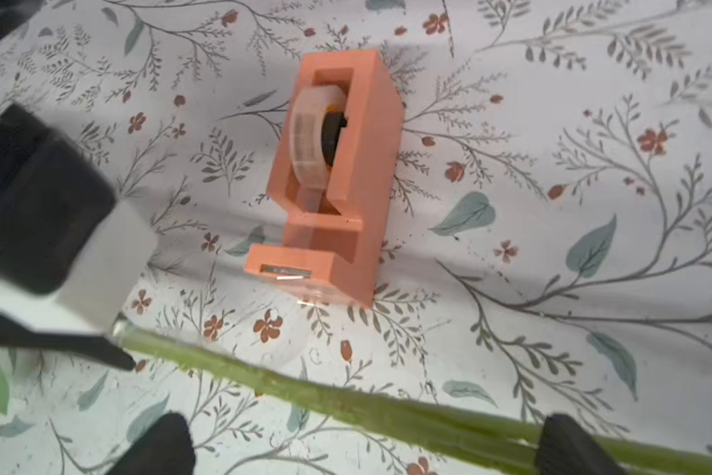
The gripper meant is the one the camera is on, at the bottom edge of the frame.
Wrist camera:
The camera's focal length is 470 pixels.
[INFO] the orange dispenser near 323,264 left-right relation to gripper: left
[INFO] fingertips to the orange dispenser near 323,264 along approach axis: 10.0 centimetres
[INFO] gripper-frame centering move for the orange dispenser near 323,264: 2.0 centimetres left / 3.3 centimetres down
